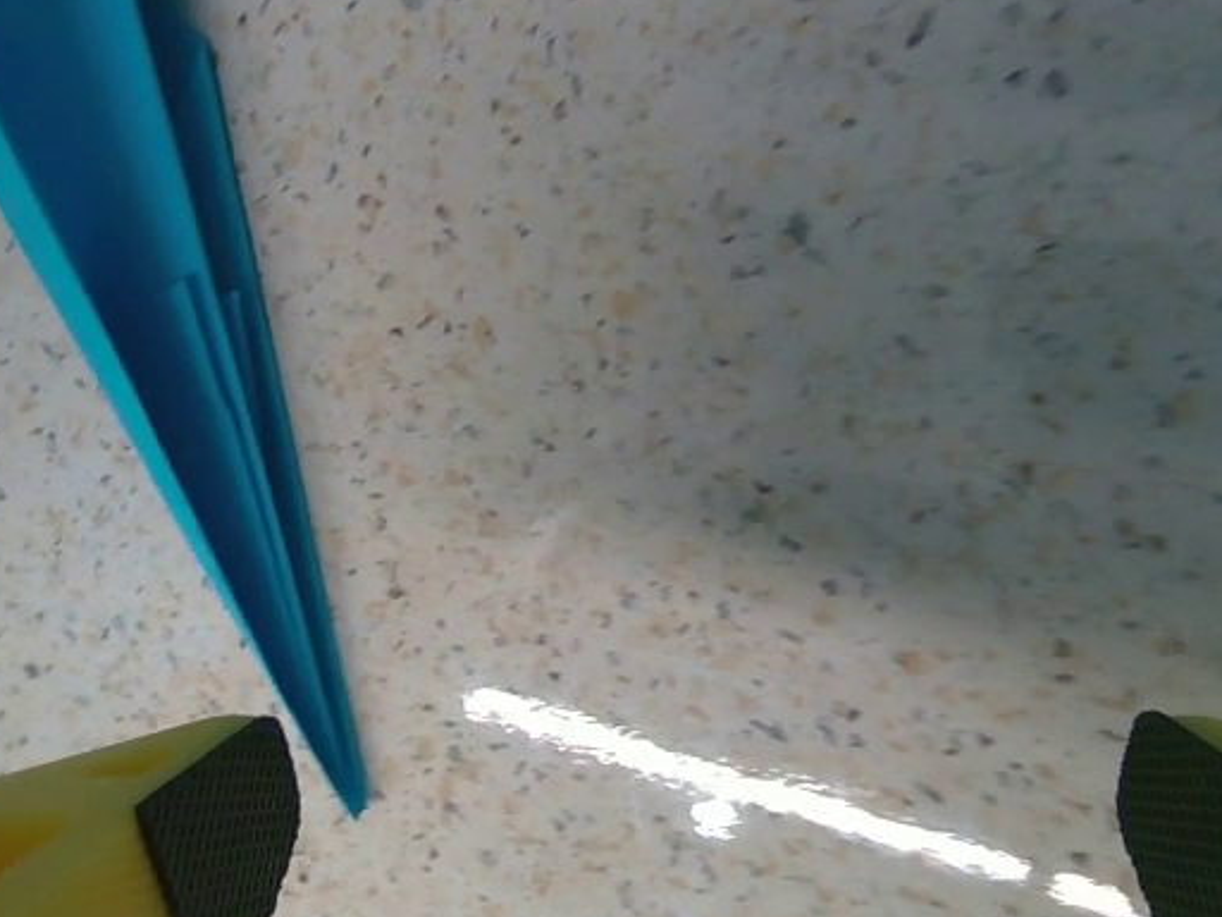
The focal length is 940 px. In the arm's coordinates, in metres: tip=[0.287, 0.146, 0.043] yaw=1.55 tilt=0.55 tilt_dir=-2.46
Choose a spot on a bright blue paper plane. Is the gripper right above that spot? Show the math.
Bright blue paper plane: pixel (75, 84)
Where the gripper would land: (806, 659)
Gap right in the picture ≈ -0.118 m
Gap up in the picture ≈ 0.088 m
Picture right, in the arm's axes = (cos(yaw), sin(yaw)) = (cos(1.55), sin(1.55)) = (0.021, 1.000)
Picture up, in the arm's axes = (-sin(yaw), cos(yaw)) = (-1.000, 0.021)
Move = gap right × picture right + gap up × picture up = -0.118 × (0.021, 1.000) + 0.088 × (-1.000, 0.021) = (-0.090, -0.116) m
Target = tip + move = (0.287, 0.146) + (-0.090, -0.116) = (0.197, 0.030) m
Length of the move = √((-0.090)² + (-0.116)²) = 0.147 m
Lined up (within 0.02 m)? 0.147 ≥ 0.02, so no
